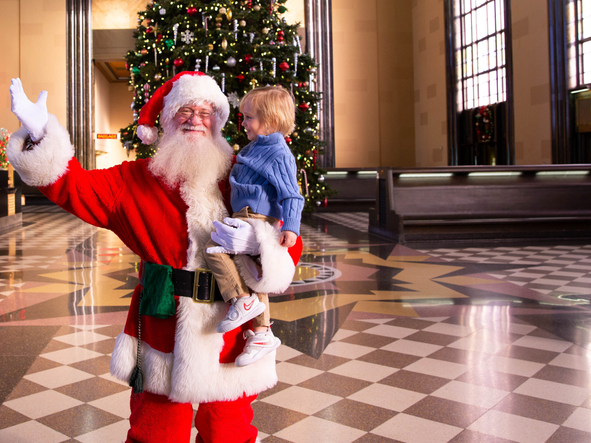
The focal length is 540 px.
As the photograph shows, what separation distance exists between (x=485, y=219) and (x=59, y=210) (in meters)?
12.9

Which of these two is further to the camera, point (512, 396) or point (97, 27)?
point (97, 27)

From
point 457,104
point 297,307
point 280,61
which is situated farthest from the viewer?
point 457,104

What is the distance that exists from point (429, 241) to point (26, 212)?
12075 millimetres

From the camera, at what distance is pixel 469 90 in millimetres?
16619

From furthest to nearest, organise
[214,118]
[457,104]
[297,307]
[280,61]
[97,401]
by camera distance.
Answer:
1. [457,104]
2. [280,61]
3. [297,307]
4. [97,401]
5. [214,118]

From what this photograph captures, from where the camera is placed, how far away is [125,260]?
23.3 feet

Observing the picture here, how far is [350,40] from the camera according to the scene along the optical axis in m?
18.4

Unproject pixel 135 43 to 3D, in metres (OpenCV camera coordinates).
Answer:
(-2.30, -2.57, 7.84)

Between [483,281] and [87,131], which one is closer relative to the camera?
[483,281]

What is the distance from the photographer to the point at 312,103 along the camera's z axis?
352 inches

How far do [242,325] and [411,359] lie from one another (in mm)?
1901

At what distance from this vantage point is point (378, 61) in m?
18.7

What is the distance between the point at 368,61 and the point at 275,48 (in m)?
11.3

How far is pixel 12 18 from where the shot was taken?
18.4 m

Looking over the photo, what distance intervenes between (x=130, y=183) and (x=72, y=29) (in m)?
19.4

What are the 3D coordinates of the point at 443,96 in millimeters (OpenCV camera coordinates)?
(4741, -4028, 17364)

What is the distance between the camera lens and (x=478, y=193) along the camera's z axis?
9372mm

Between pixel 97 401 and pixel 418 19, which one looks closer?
pixel 97 401

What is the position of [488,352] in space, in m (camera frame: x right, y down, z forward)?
(1.21, 0.83, 3.39)

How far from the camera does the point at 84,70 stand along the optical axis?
1871cm

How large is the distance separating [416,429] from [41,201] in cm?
1980

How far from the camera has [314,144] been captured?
8.98 metres
